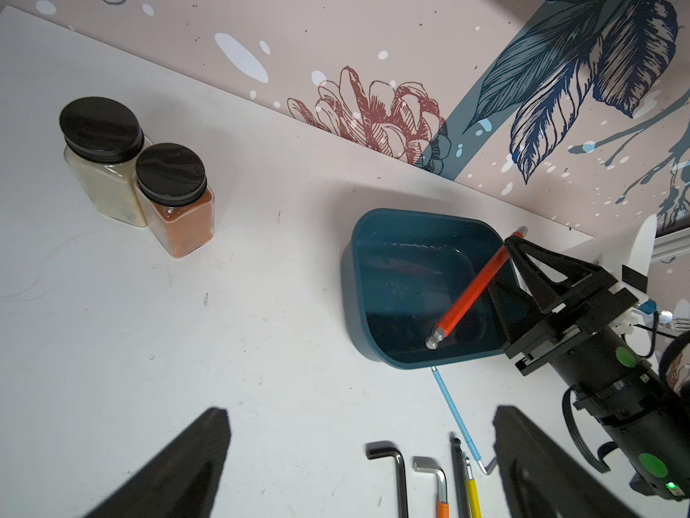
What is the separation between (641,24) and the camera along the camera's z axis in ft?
1.00

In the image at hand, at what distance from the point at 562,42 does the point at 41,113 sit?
559mm

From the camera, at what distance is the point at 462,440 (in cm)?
35.0

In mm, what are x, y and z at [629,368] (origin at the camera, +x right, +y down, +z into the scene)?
(207, 74, 199)

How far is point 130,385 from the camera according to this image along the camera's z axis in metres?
0.25

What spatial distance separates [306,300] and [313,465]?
0.15m

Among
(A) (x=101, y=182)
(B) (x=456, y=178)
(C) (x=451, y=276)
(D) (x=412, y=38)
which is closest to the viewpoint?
(A) (x=101, y=182)

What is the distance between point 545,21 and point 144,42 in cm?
44.9

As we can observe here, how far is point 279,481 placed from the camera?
267mm

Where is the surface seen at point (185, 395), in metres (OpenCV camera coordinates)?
(-0.137, 0.110, 0.262)

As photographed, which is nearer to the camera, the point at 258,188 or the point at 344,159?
the point at 258,188

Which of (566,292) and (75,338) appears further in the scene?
(75,338)

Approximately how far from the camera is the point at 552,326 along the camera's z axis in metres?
0.22

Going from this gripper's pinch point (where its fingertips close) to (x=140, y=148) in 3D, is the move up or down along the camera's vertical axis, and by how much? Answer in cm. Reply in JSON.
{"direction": "up", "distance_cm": 12.5}

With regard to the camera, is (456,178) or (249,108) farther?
(456,178)

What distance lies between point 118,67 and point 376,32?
290 millimetres

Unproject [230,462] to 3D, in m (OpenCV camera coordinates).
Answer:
(-0.097, 0.163, 0.259)

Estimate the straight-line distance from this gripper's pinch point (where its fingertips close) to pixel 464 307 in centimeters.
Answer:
20.5

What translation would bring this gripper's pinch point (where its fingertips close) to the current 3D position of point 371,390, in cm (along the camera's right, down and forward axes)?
(2.5, 8.9, 23.0)

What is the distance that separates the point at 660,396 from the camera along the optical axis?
0.618 feet

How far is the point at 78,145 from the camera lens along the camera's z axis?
199mm

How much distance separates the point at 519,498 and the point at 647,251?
51.8 centimetres

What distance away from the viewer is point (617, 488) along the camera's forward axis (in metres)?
0.42

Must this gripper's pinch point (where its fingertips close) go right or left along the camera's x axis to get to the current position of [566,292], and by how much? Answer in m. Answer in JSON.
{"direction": "right", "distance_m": 0.173}

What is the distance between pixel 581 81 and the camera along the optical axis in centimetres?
36.3

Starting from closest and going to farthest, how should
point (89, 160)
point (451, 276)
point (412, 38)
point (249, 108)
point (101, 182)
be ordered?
point (89, 160) < point (101, 182) < point (412, 38) < point (249, 108) < point (451, 276)

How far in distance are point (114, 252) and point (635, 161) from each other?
77.4 cm
